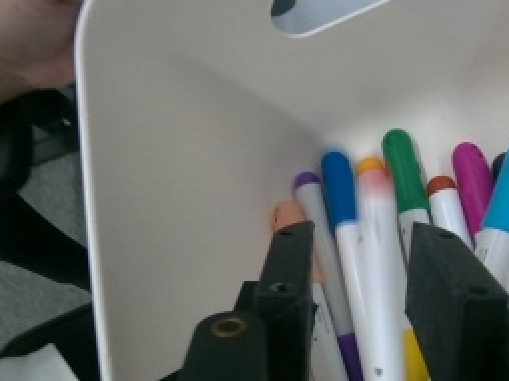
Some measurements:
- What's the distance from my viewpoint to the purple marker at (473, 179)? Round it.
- Its depth is about 8 inches.
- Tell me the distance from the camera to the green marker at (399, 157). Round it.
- Roughly 8 inches from the viewpoint.
